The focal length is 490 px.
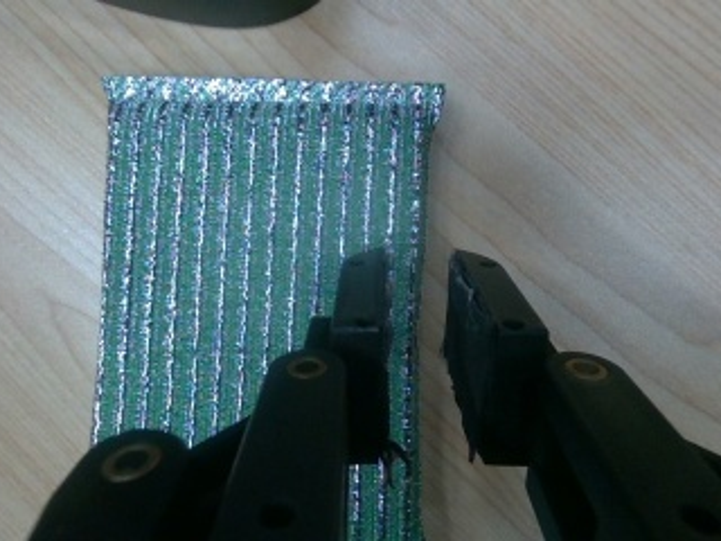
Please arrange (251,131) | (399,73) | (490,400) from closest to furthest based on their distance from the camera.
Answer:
(490,400) → (251,131) → (399,73)

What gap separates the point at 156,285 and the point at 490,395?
83 millimetres

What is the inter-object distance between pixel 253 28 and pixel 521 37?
0.259 feet

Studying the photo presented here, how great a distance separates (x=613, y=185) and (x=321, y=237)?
0.09m

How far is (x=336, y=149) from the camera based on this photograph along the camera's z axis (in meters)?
0.12

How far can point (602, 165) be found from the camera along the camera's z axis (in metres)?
0.14

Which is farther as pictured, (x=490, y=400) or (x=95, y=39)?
(x=95, y=39)

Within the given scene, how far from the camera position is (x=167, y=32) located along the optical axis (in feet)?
0.48

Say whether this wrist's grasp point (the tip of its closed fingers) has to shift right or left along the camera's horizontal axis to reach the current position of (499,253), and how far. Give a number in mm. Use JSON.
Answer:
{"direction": "right", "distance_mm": 29}

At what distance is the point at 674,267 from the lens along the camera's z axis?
0.14 m

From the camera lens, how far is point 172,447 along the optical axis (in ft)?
0.20

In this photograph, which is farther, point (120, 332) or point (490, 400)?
point (120, 332)

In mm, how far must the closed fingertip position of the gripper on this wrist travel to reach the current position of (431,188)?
42

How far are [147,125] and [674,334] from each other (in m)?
0.15

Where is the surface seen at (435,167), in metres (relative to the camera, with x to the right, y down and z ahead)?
(0.022, -0.029, 0.140)

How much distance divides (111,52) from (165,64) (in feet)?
0.06

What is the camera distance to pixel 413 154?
0.12 meters

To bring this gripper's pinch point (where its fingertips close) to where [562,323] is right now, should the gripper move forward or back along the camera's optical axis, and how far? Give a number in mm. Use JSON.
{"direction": "forward", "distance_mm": 25}

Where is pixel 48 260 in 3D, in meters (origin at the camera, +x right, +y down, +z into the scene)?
(-0.092, -0.003, 0.145)

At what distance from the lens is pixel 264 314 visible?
12.1cm

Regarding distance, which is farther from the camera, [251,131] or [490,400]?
[251,131]

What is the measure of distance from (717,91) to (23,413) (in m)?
0.22

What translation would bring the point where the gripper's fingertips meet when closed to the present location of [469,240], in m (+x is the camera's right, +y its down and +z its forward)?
(0.021, -0.015, 0.027)

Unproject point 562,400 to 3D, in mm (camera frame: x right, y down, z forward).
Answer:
(27, 18, 66)

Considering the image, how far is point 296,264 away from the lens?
0.398ft

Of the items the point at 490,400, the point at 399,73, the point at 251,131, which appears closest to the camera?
the point at 490,400

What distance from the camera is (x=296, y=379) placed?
0.07 meters
